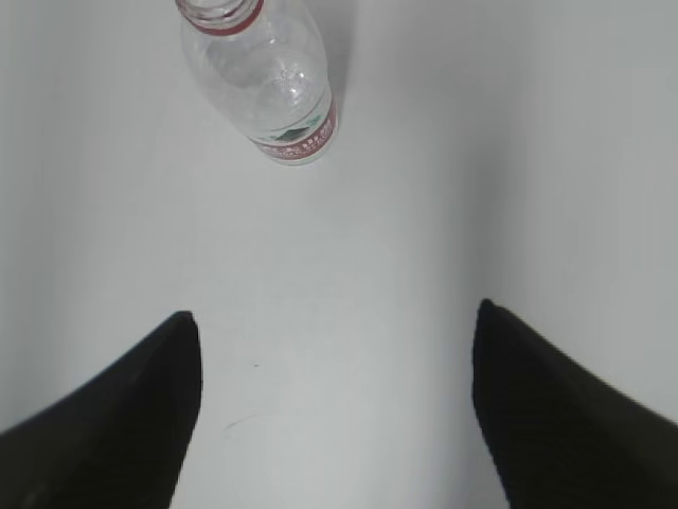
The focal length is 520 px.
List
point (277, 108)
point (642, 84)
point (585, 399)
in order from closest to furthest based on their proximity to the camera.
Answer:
point (585, 399) < point (277, 108) < point (642, 84)

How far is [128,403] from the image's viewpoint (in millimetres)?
82

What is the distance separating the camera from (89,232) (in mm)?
401

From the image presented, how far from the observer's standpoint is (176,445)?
0.334 feet

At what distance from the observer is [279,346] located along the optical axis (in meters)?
0.391

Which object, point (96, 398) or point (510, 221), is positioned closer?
point (96, 398)

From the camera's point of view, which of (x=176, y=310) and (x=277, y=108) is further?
(x=176, y=310)

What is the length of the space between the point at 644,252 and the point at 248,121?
0.297 meters

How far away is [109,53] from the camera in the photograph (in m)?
0.402

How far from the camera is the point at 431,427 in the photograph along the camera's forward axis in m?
0.384

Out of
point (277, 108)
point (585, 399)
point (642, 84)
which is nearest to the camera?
point (585, 399)

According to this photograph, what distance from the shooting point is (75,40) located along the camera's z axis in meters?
0.404

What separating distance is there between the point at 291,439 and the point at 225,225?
0.551ft

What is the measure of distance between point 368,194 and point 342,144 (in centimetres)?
4.2

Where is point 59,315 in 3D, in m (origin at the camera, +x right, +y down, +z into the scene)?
(-0.216, 0.062, 0.402)

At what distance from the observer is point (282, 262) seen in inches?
15.45

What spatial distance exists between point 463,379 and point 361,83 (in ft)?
0.761

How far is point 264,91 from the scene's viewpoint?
0.246 metres

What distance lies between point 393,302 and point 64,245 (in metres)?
0.256

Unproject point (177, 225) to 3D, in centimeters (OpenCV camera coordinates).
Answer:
(-12.5, -0.7, 39.7)

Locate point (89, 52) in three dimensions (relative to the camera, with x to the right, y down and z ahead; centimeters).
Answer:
(-19.4, -14.0, 40.3)

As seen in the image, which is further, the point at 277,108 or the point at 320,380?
the point at 320,380

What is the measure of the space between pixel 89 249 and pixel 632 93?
16.55 inches
